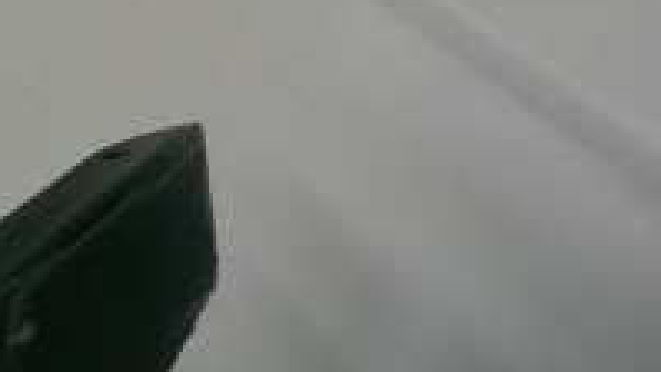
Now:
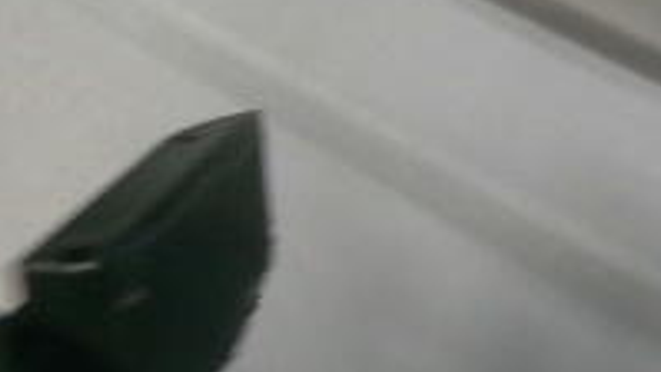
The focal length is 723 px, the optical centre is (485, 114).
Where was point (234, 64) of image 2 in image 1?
out of view
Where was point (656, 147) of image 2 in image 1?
out of view
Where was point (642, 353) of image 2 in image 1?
out of view
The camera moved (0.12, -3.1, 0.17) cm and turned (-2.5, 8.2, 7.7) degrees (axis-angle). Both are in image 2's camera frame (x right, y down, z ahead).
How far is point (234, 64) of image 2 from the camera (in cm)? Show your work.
Same point in image 1: out of view, so can't triangulate
Estimated depth ≈ 19.9 cm
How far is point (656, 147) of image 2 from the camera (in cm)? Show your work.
Same point in image 1: out of view, so can't triangulate
Estimated depth ≈ 19.1 cm
